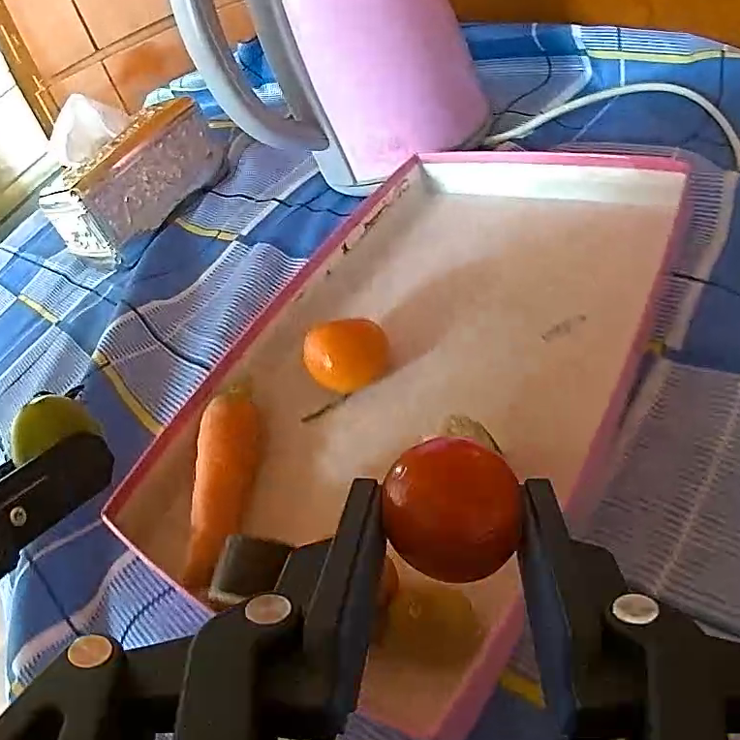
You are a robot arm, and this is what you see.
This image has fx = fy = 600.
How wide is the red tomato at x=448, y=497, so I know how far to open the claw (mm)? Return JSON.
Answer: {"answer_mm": 26}
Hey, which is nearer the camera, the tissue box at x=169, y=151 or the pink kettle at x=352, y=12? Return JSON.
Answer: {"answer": "pink kettle"}
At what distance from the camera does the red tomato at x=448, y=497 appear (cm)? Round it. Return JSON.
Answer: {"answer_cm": 11}
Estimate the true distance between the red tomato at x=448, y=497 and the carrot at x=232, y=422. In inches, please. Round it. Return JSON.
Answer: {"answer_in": 7}
